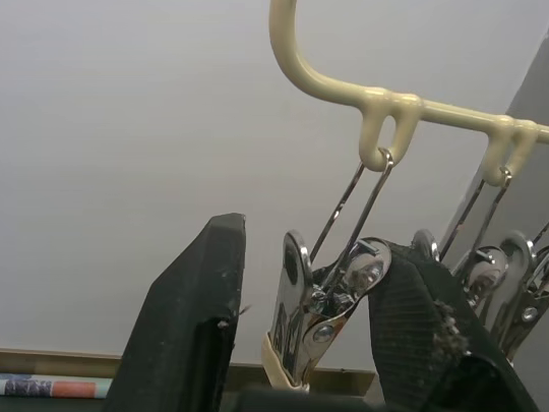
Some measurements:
- Depth reading at the spot at pixel (156, 328) (inches)?
- 2.5 in
- Based on this photo, what's the distance between the spot at pixel (524, 399) and the spot at pixel (406, 103) (inches)?
- 3.3 in
- What's the camera's distance to the spot at pixel (293, 353) (inches)?
- 4.3 in
- So is the spot at pixel (524, 399) further from the camera than 1.1 in, would you say?
- Yep
- What's the camera's distance to the spot at pixel (21, 379) (inches)?
- 35.1 in
- Estimate the camera's range to the spot at pixel (136, 353). Give it in inches.
- 2.4 in
- Which is more close to camera, the spot at pixel (214, 303) or the spot at pixel (406, 103)?
- The spot at pixel (214, 303)
- Please determine how far apart the spot at pixel (136, 353) and the spot at pixel (293, 353) are. Give it in inches.
- 2.3 in
